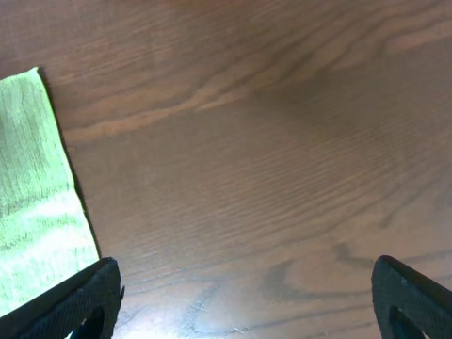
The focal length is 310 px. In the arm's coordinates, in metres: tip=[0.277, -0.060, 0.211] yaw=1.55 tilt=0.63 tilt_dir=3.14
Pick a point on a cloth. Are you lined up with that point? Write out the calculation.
Cloth: at (20, 245)
Going straight down, the gripper lands at: (245, 244)
Error right in the picture ≈ -0.233 m
Error up in the picture ≈ -0.003 m
Picture right, in the arm's axes = (cos(yaw), sin(yaw)) = (cos(1.55), sin(1.55)) = (0.021, 1.000)
Picture up, in the arm's axes = (-sin(yaw), cos(yaw)) = (-1.000, 0.021)
Move = error right × picture right + error up × picture up = -0.233 × (0.021, 1.000) + (-0.003) × (-1.000, 0.021) = (-0.002, -0.233) m
Target = tip + move = (0.277, -0.060) + (-0.002, -0.233) = (0.275, -0.293) m
Distance to move = √((-0.002)² + (-0.233)²) = 0.233 m
Lined up (within 0.02 m)? 0.233 ≥ 0.02, so no
